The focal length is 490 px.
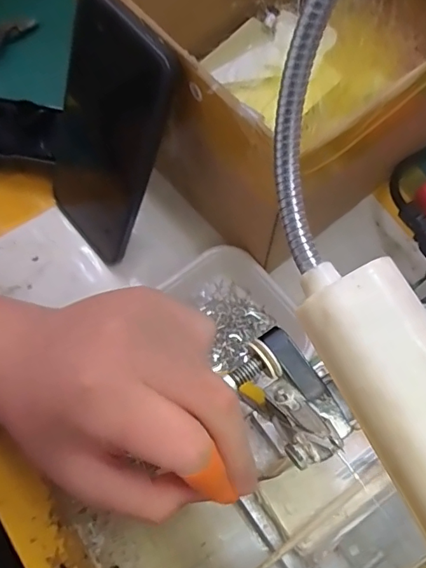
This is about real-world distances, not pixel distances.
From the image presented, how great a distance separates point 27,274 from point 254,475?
0.766 feet

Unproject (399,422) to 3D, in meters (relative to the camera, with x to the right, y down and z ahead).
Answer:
(0.036, 0.027, 0.091)

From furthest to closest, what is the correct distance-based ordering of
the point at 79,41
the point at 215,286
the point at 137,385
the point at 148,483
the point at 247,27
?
the point at 247,27, the point at 215,286, the point at 79,41, the point at 148,483, the point at 137,385

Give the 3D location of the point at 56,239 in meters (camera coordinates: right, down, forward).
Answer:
(-0.118, -0.032, 0.377)

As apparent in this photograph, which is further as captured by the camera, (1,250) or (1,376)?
(1,250)

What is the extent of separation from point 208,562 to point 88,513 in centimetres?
8.2

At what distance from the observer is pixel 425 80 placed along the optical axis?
265mm

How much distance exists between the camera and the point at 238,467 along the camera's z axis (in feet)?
0.681

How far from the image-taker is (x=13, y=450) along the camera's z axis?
1.039 ft

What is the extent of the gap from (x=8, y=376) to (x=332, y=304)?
0.176 metres

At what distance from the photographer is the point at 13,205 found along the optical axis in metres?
0.392

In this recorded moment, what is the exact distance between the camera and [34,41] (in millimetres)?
450

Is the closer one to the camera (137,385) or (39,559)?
(137,385)

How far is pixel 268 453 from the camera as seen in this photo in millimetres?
300

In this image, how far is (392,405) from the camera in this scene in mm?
92

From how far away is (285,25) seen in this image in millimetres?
397

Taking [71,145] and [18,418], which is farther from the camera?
[71,145]

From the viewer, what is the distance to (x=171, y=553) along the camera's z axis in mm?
296

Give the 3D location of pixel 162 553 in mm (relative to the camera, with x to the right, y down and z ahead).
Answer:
(-31, 168, 296)

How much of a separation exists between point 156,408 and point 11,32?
404 millimetres

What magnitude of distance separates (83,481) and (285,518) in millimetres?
130

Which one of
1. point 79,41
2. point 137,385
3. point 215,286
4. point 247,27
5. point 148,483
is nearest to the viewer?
point 137,385
